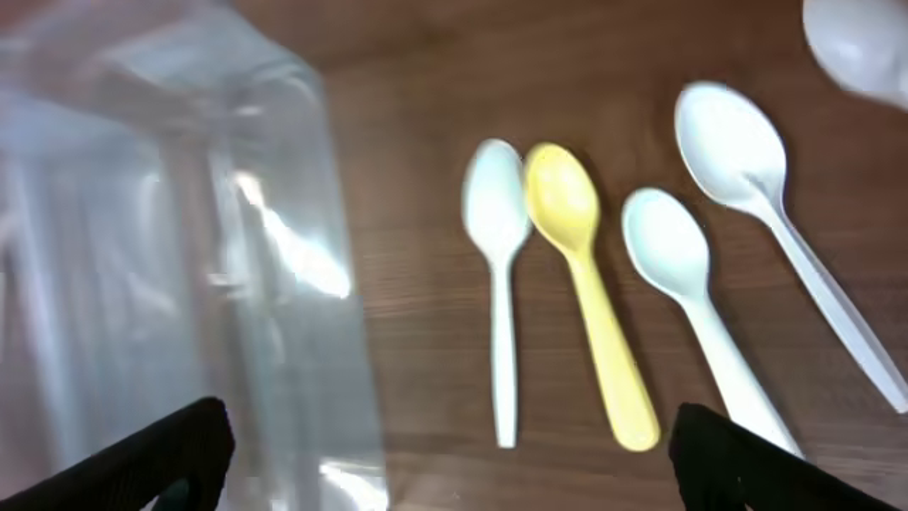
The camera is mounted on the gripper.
[request] If the image is covered over from the bottom upward, is the white spoon near x=729, y=142 hidden before the yellow handle near x=626, y=398?
[reply] no
[request] Sweeping your gaze down the frame from its upper edge, which would you notice first, the yellow handle near x=626, y=398 or the yellow plastic utensil near x=562, y=200?
[reply] the yellow plastic utensil
[request] Of the two ends of the x-interval covering the yellow plastic utensil near x=562, y=200 and the white spoon near x=729, y=142, which, left or right, is set by the white spoon near x=729, y=142?
[reply] right
[request] When the wrist drifts left in the image from above the yellow plastic utensil near x=562, y=200, is it going toward or away from the white spoon near x=729, y=142?
[reply] away from
